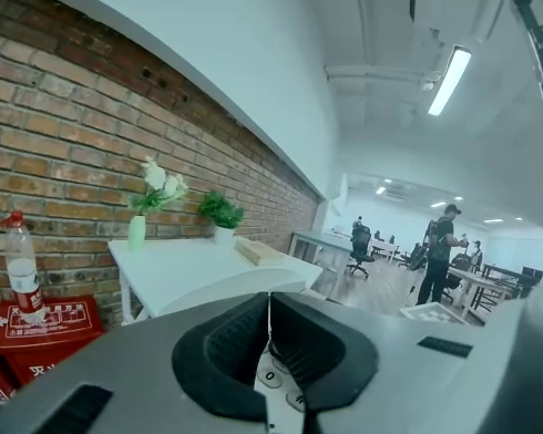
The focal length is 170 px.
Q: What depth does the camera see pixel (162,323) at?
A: 7 cm
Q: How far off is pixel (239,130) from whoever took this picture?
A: 91 cm
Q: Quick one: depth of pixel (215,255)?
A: 69 cm
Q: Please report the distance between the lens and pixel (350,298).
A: 223 cm
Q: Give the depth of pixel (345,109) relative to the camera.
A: 256 cm
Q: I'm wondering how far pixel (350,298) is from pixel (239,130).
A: 257 cm
